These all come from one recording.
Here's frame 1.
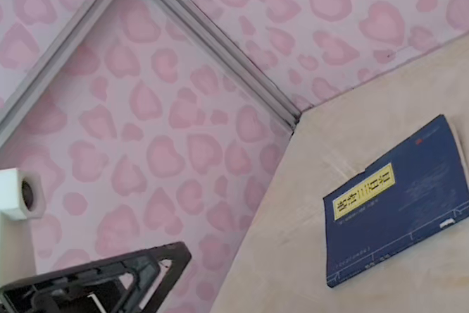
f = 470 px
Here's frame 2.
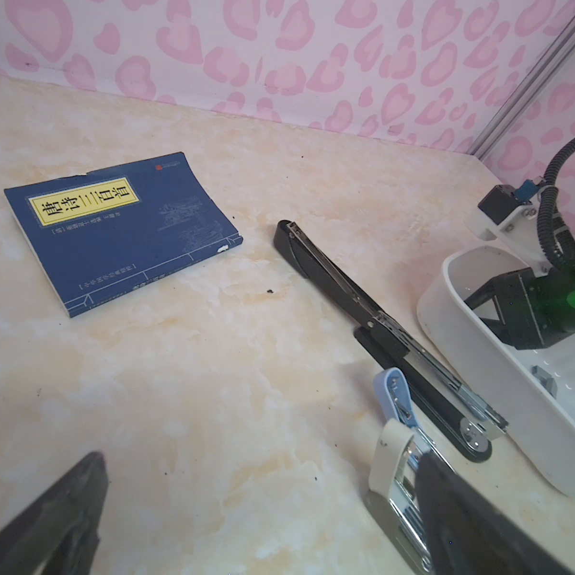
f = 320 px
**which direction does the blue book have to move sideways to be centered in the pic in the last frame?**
Right

